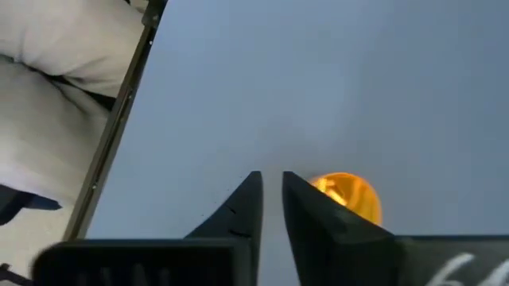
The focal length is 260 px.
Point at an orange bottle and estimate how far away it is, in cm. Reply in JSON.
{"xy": [348, 195], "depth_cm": 19.8}
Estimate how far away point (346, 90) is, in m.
0.215
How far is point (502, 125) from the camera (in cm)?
20.3
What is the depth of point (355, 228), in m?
0.062
